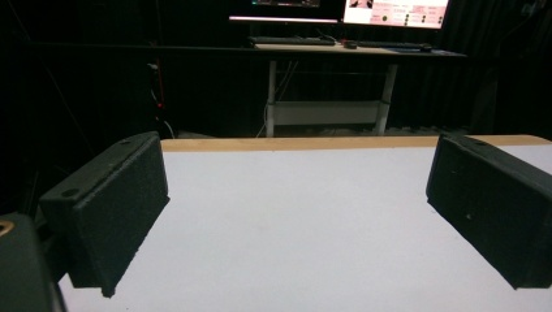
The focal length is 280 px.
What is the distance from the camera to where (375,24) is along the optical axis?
156.2 cm

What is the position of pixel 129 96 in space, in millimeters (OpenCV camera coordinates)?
(-695, -282, 1333)

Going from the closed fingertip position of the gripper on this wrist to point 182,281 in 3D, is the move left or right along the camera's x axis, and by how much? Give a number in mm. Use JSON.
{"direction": "left", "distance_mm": 83}

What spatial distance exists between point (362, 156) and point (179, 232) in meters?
0.301

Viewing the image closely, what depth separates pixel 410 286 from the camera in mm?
228

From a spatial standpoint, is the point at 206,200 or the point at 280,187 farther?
the point at 280,187

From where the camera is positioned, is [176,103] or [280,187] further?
[176,103]

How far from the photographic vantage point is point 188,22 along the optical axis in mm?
1774

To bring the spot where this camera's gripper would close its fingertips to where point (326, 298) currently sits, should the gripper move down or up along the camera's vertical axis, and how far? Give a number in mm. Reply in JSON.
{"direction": "down", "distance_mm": 106}

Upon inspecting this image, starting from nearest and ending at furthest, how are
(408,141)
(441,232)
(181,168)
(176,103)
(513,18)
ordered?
(441,232), (181,168), (408,141), (176,103), (513,18)

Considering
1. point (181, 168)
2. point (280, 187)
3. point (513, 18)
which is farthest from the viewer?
point (513, 18)

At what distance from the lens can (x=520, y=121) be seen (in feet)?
3.740

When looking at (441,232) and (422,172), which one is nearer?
(441,232)

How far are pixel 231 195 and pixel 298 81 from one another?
77.37 inches

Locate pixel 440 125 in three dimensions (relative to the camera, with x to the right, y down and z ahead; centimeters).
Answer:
(152.2, -28.6, 260.2)

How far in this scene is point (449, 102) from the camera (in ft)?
8.291

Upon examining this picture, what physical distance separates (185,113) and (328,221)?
1971 millimetres

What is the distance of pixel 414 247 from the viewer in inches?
10.59

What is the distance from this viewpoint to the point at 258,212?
308mm

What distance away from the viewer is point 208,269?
234 mm

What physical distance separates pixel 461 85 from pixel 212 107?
2.160m

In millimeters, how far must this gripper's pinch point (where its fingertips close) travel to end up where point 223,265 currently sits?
166

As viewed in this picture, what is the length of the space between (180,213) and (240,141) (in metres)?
0.234

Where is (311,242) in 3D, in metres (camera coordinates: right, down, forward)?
(0.034, 0.082, 0.268)

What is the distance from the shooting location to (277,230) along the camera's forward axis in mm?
282

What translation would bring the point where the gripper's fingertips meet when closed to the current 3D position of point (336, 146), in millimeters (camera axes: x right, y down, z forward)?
(98, -20, 393)

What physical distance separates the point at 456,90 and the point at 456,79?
0.303 ft
